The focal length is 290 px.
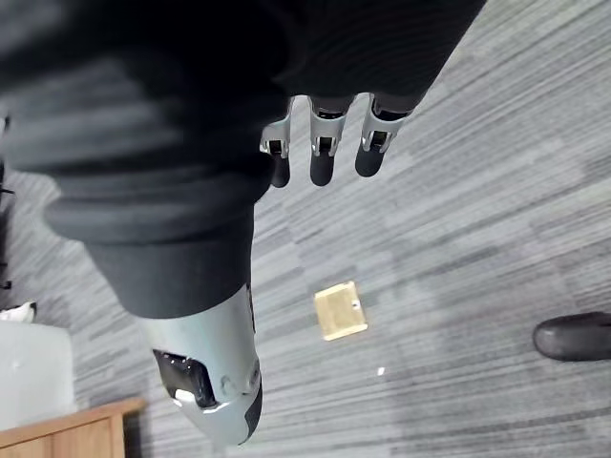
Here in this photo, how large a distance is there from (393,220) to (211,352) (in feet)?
2.098

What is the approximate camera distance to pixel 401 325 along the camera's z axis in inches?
23.86

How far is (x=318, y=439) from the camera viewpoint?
0.666 meters

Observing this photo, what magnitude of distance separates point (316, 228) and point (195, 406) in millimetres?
709

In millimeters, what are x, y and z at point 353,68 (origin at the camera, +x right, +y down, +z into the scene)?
(12, -38, 64)

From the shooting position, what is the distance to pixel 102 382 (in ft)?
4.316

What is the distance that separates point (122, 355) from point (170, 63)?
1516mm

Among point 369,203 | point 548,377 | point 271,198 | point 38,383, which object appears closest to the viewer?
point 548,377

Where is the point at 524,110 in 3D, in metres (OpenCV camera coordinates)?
(0.439, -0.251, 0.552)

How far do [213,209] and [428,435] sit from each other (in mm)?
679

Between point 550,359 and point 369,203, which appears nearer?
point 550,359

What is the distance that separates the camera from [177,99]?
41mm

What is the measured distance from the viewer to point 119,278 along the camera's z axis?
0.053 meters

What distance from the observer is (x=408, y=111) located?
115 millimetres

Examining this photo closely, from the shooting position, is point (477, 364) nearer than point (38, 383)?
Yes

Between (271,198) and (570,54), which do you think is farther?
(271,198)

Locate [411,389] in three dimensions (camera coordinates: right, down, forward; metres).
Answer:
(0.229, 0.300, 0.575)

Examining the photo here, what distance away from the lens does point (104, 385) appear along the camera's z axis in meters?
1.299

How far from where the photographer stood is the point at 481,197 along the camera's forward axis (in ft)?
1.856

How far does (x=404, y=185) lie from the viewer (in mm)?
653

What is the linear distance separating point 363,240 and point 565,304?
374 millimetres

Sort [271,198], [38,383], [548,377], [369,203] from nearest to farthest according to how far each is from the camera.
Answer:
[548,377]
[369,203]
[271,198]
[38,383]

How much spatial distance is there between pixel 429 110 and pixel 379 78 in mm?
692
